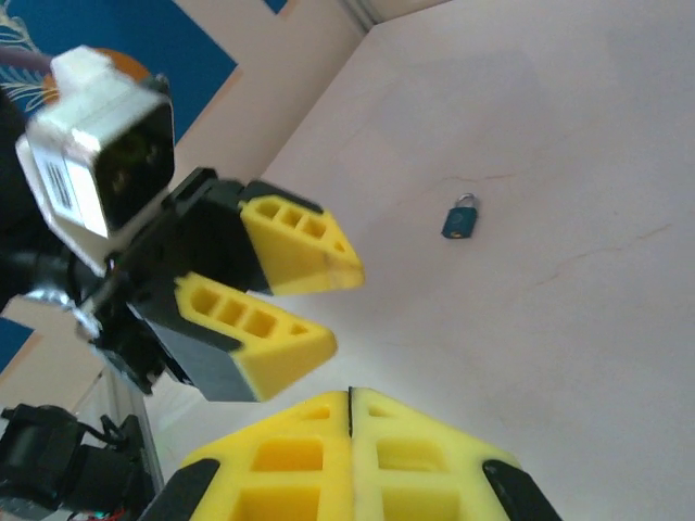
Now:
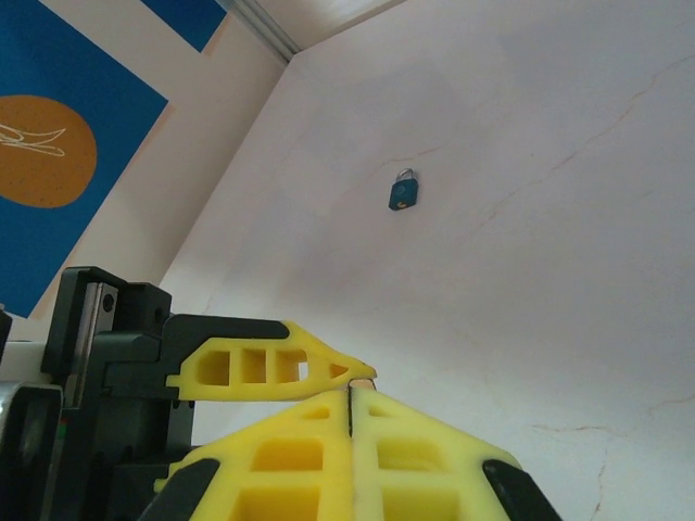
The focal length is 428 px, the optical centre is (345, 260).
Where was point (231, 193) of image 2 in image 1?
[287, 170]
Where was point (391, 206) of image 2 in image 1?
[444, 233]
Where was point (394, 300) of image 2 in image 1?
[427, 343]
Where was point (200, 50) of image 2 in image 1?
[276, 11]
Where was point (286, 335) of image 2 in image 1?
moved
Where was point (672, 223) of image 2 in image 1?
out of view
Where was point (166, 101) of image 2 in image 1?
[235, 64]
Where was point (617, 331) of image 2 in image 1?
[673, 468]
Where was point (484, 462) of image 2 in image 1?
on the gripper
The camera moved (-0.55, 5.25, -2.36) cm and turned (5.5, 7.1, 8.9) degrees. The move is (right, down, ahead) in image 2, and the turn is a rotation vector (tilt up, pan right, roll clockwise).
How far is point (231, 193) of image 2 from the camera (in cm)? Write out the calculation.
In image 1: (287, 170)
Lens distortion: small
Corrected for the turn = (287, 170) rotated by (-5.5, -7.1, -8.9) degrees = (223, 225)
Parallax in y = 225 - 193 = 32 px
Pixels from centre = 225 - 260 = -35 px
Depth = (focal length · move down - pixels from centre · move ahead) / parallax = (428 · 5.25 - (-35) · (-2.36)) / 32 = (2247 - 82.6) / 32 = 2164.4 / 32 = 67.6 cm
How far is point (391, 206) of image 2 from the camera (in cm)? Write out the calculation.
In image 1: (444, 233)
Lens distortion: small
Corrected for the turn = (444, 233) rotated by (-5.5, -7.1, -8.9) degrees = (387, 264)
Parallax in y = 264 - 206 = 58 px
Pixels from centre = 264 - 260 = 4 px
Depth = (focal length · move down - pixels from centre · move ahead) / parallax = (428 · 5.25 - 4 · (-2.36)) / 58 = (2247 - (-9.44)) / 58 = 2256.44 / 58 = 38.9 cm
